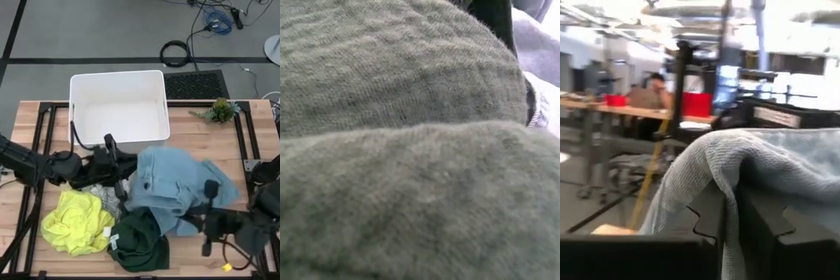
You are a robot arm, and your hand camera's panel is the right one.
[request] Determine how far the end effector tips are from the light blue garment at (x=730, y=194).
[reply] 2.1 cm.
